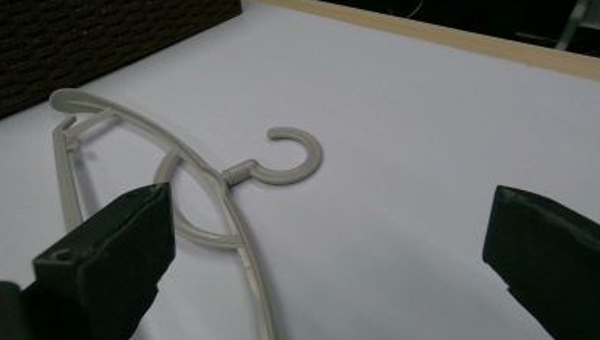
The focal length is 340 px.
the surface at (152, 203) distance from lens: 0.076 m
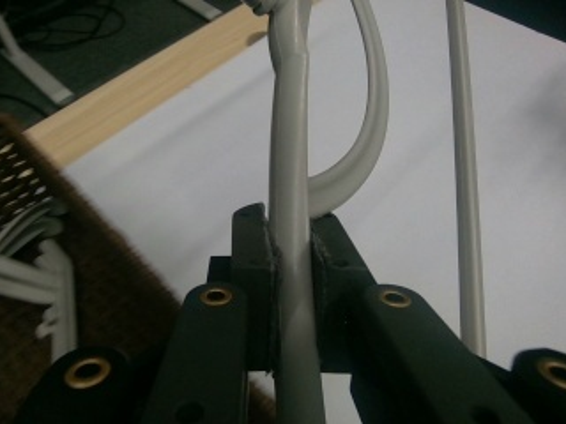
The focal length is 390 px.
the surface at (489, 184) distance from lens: 0.395 m
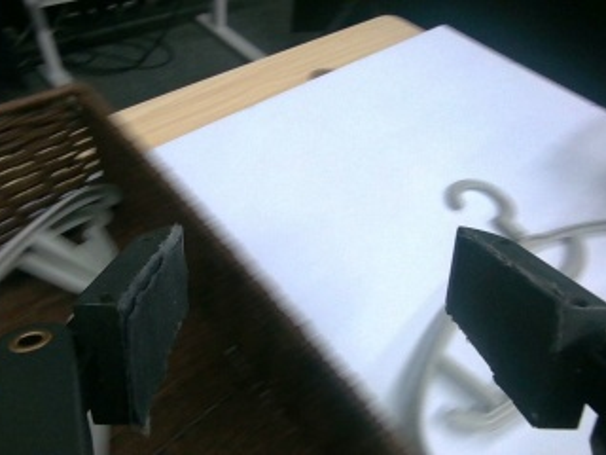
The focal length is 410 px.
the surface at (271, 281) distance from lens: 0.328 m
